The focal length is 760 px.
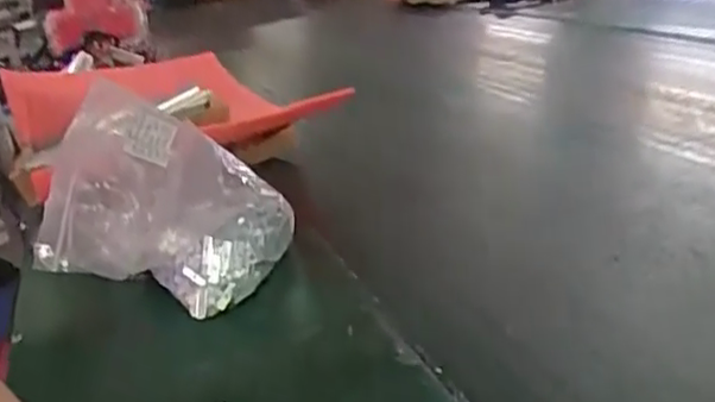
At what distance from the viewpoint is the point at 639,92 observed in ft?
3.52

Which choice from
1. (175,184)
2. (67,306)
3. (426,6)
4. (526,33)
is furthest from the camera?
(426,6)

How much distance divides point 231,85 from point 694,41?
2.529 ft

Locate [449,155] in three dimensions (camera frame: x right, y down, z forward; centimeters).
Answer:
(10.5, -5.2, 86.8)

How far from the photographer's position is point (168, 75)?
45.53 inches

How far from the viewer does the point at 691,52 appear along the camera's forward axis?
4.065 ft

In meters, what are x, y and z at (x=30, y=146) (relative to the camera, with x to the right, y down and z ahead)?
(-0.416, -0.069, 0.970)

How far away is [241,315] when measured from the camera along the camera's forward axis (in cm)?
63.7

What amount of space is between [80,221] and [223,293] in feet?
0.41

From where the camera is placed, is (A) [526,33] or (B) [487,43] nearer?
(B) [487,43]

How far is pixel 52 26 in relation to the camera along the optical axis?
1.92 metres

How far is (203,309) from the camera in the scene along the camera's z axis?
2.036 feet

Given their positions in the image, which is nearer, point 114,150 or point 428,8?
point 114,150

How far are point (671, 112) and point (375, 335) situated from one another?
0.65 meters

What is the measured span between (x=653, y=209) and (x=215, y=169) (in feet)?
1.32

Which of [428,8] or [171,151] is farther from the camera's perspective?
[428,8]

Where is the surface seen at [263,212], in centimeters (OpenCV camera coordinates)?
(-8.1, 1.0, 65.8)

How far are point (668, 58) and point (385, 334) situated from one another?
894mm

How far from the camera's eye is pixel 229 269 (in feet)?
2.05

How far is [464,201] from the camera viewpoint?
0.82 m

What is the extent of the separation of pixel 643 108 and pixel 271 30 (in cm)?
95.8

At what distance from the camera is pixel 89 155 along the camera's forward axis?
1.965 ft

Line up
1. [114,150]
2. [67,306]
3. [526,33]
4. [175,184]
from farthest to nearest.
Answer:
[526,33]
[67,306]
[175,184]
[114,150]
